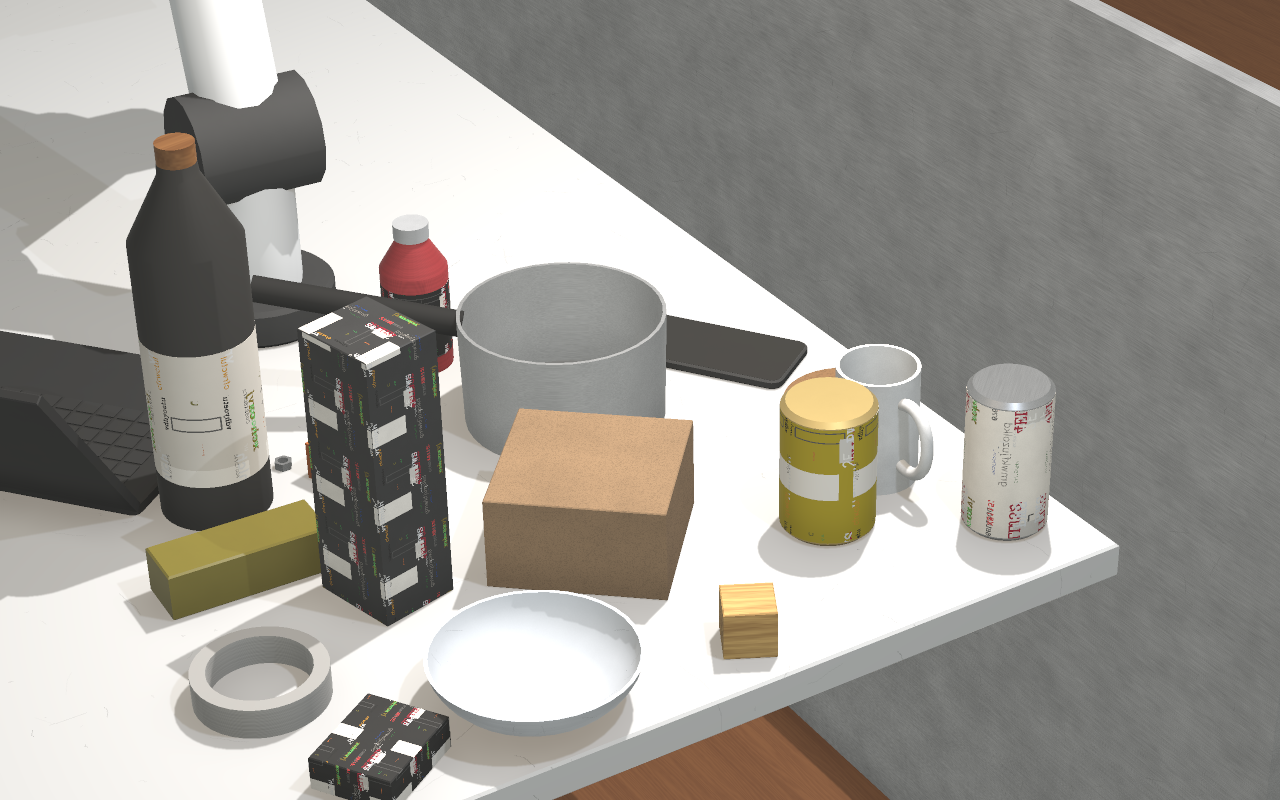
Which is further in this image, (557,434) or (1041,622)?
(1041,622)

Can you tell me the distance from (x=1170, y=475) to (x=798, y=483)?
0.404m

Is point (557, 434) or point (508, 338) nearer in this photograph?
point (557, 434)

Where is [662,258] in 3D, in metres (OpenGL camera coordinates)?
(0.020, 0.128, -2.460)

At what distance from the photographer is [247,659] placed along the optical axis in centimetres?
193.8

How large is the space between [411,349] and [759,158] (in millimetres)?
891

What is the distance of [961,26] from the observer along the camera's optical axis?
92.39 inches

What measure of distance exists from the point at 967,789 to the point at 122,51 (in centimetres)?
117.6

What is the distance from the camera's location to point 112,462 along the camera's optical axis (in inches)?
84.86

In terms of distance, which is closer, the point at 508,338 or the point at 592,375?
the point at 592,375

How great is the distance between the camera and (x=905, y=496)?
2112 millimetres

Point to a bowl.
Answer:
(534, 661)

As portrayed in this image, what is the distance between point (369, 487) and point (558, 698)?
201 mm

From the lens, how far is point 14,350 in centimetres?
231.6

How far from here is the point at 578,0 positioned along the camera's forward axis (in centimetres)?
295.3

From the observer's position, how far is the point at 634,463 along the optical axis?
2.019m

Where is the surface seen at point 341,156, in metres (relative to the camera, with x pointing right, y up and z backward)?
(-0.293, 0.239, -2.656)

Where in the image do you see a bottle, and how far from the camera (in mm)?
(198, 346), 2007 mm

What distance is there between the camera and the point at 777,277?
2.749 meters
